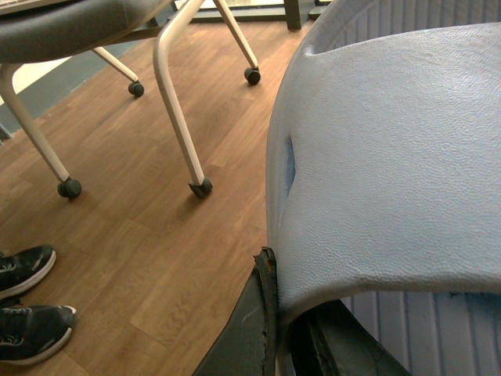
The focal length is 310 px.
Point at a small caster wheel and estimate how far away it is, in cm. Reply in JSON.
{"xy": [200, 191], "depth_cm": 75.4}
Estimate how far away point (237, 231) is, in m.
0.680
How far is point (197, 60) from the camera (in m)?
1.298
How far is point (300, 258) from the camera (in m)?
0.069
